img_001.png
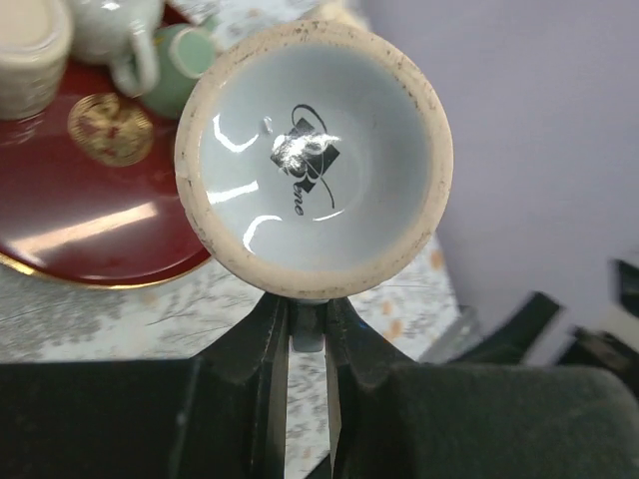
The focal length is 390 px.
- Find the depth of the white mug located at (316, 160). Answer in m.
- 0.099 metres.
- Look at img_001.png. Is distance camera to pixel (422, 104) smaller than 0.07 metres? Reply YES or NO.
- NO.
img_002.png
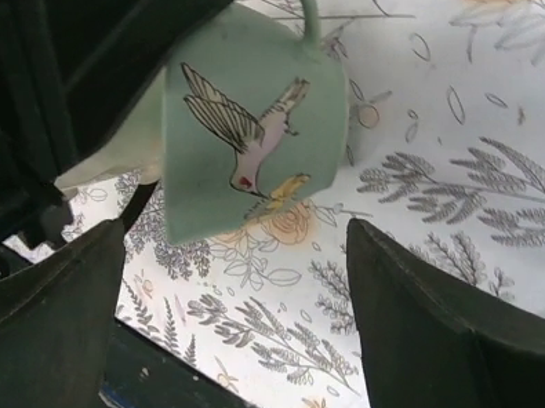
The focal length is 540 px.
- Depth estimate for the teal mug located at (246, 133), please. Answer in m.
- 0.162 metres.
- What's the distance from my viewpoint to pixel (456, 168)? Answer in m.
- 0.199 metres.
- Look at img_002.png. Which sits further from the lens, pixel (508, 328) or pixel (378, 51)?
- Pixel (378, 51).
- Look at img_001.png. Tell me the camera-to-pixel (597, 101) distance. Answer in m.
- 0.540 metres.
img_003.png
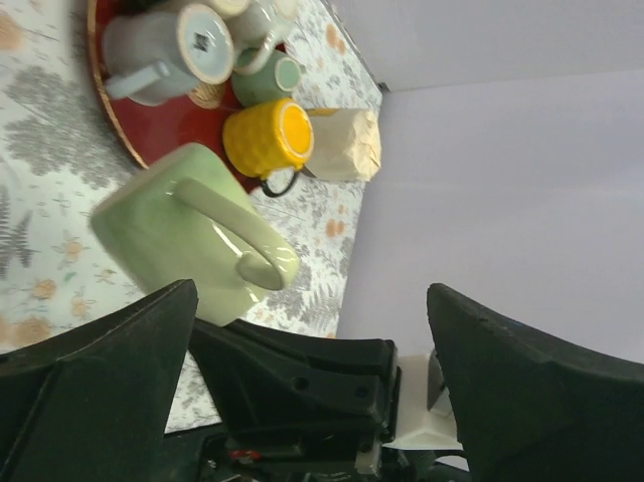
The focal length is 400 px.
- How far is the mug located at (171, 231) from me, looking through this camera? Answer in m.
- 0.200 metres.
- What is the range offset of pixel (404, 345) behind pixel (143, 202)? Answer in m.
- 0.619 metres.
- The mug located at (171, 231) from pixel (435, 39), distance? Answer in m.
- 0.751 metres.
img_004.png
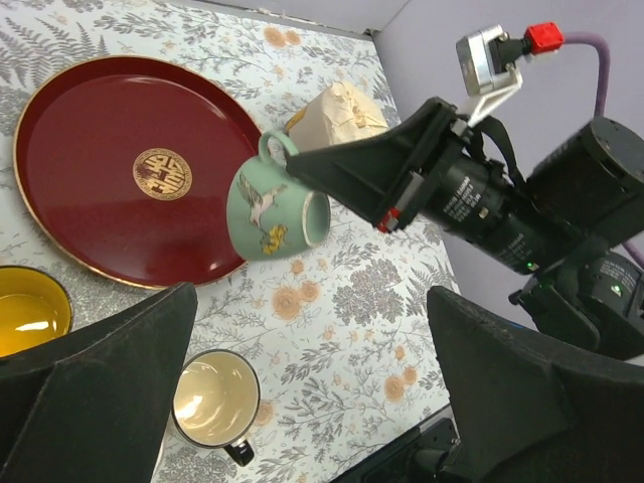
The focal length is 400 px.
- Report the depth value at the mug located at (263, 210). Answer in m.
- 0.311 metres.
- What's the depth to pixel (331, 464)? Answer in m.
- 0.512 metres.
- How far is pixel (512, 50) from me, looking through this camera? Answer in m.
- 0.252 metres.
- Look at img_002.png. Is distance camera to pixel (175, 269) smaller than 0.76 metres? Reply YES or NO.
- YES.
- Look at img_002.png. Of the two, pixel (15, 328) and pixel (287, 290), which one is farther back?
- Pixel (287, 290).
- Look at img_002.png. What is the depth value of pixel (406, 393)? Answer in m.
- 0.100 metres.
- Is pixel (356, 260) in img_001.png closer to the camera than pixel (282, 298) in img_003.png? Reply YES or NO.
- YES.
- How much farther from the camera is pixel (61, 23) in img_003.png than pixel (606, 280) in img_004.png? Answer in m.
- 0.065 metres.
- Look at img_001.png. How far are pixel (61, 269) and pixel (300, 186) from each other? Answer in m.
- 0.300 metres.
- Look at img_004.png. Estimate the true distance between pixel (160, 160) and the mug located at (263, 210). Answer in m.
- 0.253 metres.
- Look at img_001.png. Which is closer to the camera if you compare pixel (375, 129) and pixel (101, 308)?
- Pixel (375, 129).
